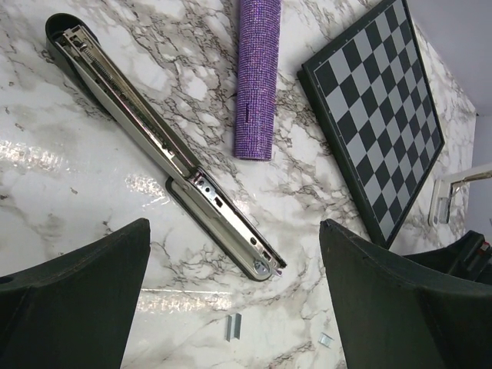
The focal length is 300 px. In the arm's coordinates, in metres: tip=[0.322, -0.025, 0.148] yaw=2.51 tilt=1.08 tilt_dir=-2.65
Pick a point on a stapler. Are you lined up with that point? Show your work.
Stapler: at (165, 150)
Where the gripper would land if lowered vertically: (141, 216)
Error right in the picture: about 0.009 m
Error up in the picture: about 0.052 m
Picture right, in the arm's axes = (cos(yaw), sin(yaw)) = (cos(2.51), sin(2.51)) = (-0.807, 0.590)
Picture up, in the arm's axes = (-sin(yaw), cos(yaw)) = (-0.590, -0.807)
Move = error right * picture right + error up * picture up = 0.009 * (-0.807, 0.590) + 0.052 * (-0.590, -0.807) = (-0.038, -0.037) m
Target = tip + move = (0.322, -0.025) + (-0.038, -0.037) = (0.284, -0.062) m
Length of the move = sqrt((-0.038)^2 + (-0.037)^2) = 0.053 m
Lined up (within 0.02 m)? 0.053 >= 0.02, so no
